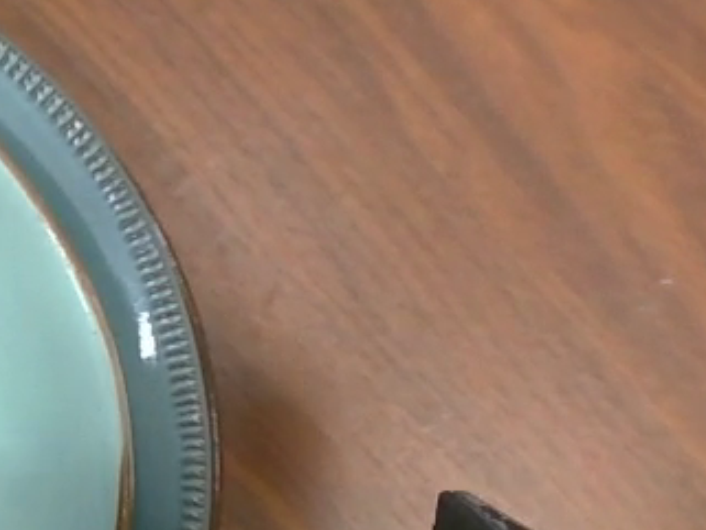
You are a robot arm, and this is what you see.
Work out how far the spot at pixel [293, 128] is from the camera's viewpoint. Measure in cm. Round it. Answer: Looks like 21 centimeters.
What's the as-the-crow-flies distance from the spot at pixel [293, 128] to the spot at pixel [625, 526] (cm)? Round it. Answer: Estimated: 13 centimeters.
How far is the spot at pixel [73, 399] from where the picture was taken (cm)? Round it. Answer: It's about 16 centimeters away.
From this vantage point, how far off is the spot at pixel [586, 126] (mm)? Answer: 225 millimeters.
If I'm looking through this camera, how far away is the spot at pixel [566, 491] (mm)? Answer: Approximately 214 millimeters.
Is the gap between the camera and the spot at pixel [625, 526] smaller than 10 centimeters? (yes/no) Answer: no
